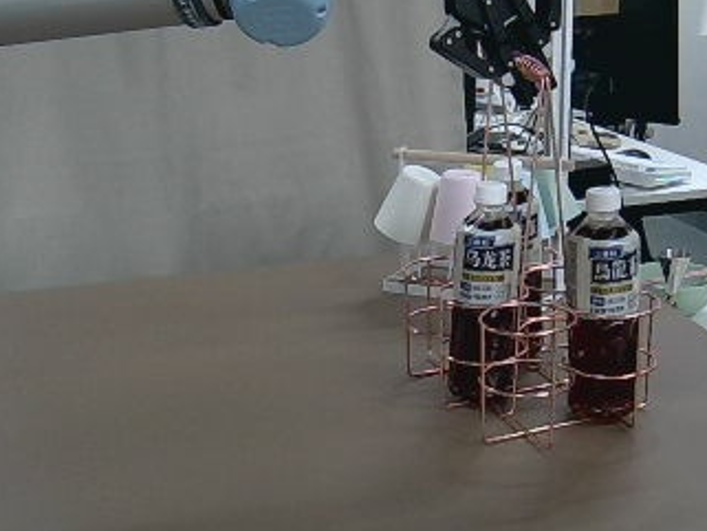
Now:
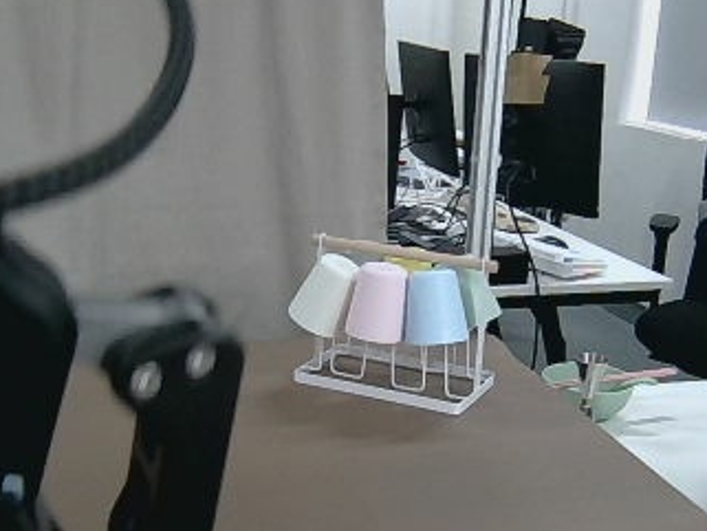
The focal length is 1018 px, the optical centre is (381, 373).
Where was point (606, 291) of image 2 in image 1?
[692, 199]
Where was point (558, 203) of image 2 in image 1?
[639, 115]
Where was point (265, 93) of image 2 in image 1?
[339, 22]
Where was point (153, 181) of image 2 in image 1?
[237, 118]
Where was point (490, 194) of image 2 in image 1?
[565, 99]
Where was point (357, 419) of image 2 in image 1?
[446, 320]
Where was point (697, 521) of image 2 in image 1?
out of view
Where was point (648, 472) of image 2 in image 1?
out of view
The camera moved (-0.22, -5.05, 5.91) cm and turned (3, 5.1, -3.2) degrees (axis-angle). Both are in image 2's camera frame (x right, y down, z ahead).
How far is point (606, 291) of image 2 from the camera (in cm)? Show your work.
In image 1: (692, 199)
Lens distortion: small
With the camera's turn undone = (692, 199) rotated by (-3, -5.1, 3.2) degrees = (601, 271)
Shift in y = 271 − 291 = -20 px
Pixels from centre = 271 − 373 = -102 px
Depth = (focal length × move down − pixels from centre × move ahead) / shift = (1018 × (-5.05) − (-102) × 5.91) / (-20) = (-5140.9 − (-602.82)) / (-20) = -4538.08 / (-20) = 226.9 cm
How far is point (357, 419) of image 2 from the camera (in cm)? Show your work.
In image 1: (446, 320)
Lens distortion: small
With the camera's turn undone = (446, 320) rotated by (-3, -5.1, 3.2) degrees = (357, 375)
Shift in y = 375 − 419 = -44 px
Pixels from centre = 375 − 373 = 2 px
Depth = (focal length × move down − pixels from centre × move ahead) / shift = (1018 × (-5.05) − 2 × 5.91) / (-44) = (-5140.9 − 11.82) / (-44) = -5152.72 / (-44) = 117.1 cm
